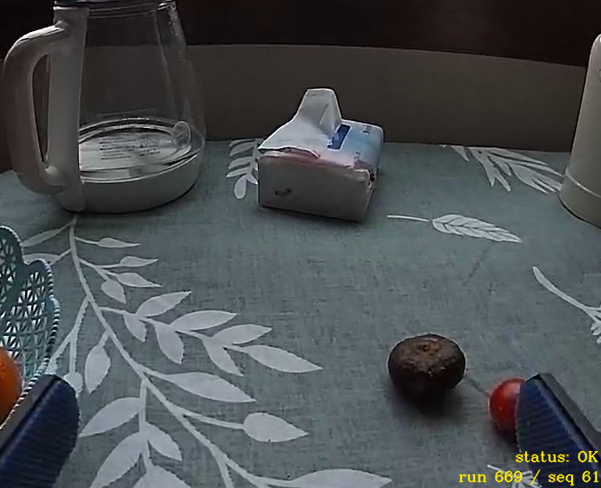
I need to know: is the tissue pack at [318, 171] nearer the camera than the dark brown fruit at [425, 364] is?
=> nope
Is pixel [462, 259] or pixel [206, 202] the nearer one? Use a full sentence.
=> In this photo, of pixel [462, 259] and pixel [206, 202], the one closer to the camera is pixel [462, 259].
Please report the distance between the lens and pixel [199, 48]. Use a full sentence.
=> The scene depth at pixel [199, 48] is 0.629 meters.
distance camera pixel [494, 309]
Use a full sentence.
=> The distance from the camera to pixel [494, 309] comes out to 0.341 meters.
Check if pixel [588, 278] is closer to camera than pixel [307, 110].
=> yep
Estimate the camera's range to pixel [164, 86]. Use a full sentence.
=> From the viewpoint of this photo, pixel [164, 86] is 0.438 meters away.
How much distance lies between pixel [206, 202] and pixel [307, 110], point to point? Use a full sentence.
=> The vector from pixel [206, 202] to pixel [307, 110] has a length of 0.137 meters.
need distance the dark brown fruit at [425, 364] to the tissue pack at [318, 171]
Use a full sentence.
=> The actual distance between the dark brown fruit at [425, 364] and the tissue pack at [318, 171] is close to 0.217 meters.
